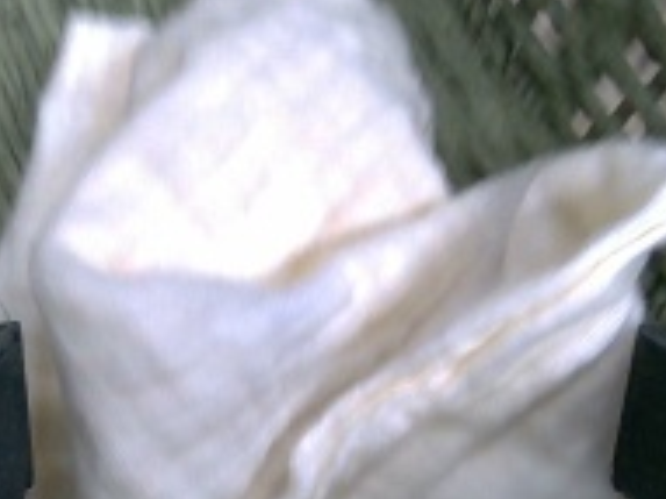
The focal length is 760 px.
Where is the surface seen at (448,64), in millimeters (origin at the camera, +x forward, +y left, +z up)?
(163, -23, 38)

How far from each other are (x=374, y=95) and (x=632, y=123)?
44 mm

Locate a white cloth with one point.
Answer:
(301,423)

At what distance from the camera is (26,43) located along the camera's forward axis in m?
0.15

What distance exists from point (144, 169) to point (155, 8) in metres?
0.05

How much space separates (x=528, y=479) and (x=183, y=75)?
0.289 feet

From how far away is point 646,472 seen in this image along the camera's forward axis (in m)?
0.09

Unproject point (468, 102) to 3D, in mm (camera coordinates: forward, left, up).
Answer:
(161, -27, 30)

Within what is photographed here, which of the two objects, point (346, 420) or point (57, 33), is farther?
point (57, 33)

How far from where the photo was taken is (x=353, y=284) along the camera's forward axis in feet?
0.41

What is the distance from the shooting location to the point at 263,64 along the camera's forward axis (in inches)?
5.48

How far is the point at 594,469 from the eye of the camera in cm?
10.8

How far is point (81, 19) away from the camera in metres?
0.15

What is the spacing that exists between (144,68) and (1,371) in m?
0.07

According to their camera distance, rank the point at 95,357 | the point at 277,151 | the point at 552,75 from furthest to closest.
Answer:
the point at 552,75, the point at 277,151, the point at 95,357

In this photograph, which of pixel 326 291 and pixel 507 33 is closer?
pixel 326 291

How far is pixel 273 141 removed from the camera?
135 millimetres

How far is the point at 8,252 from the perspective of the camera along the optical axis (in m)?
0.13
